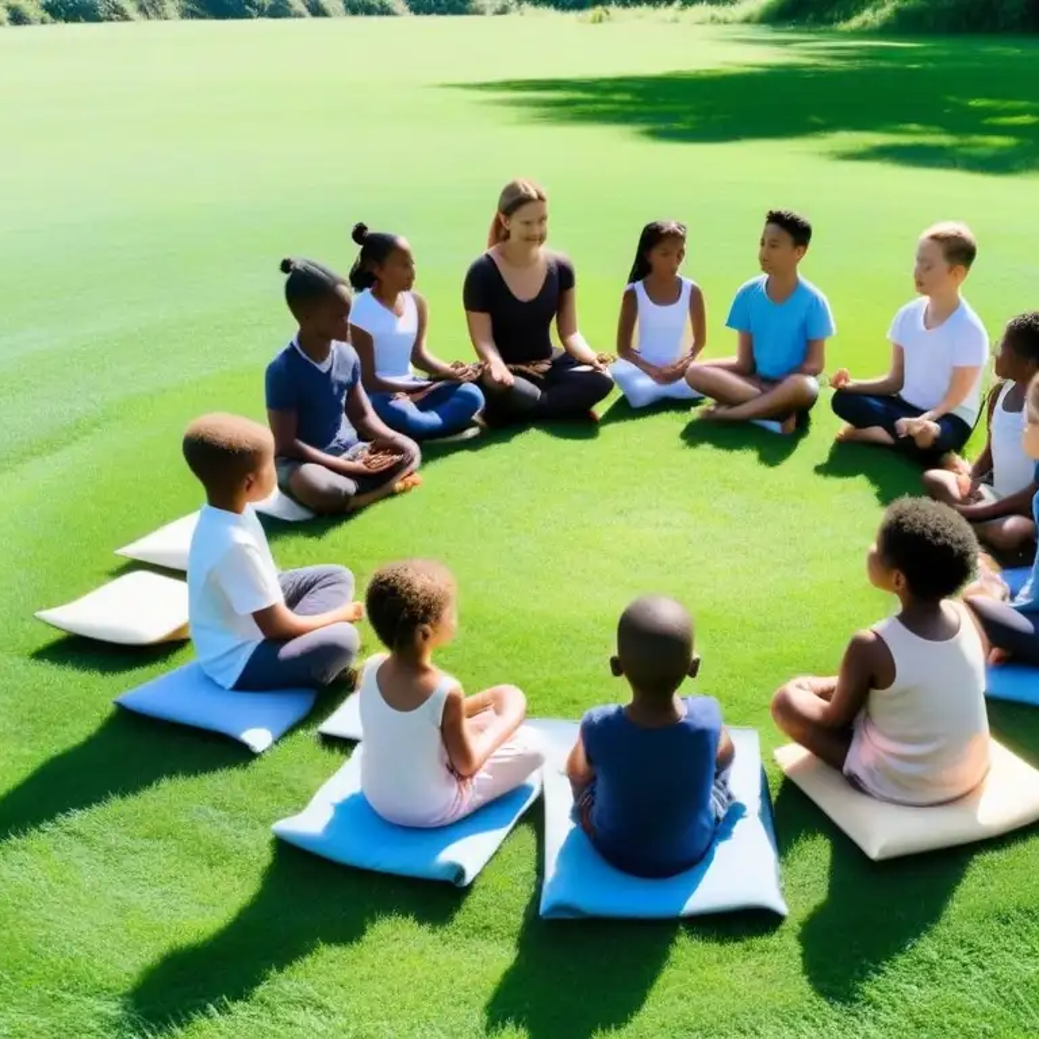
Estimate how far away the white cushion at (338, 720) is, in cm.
460.2
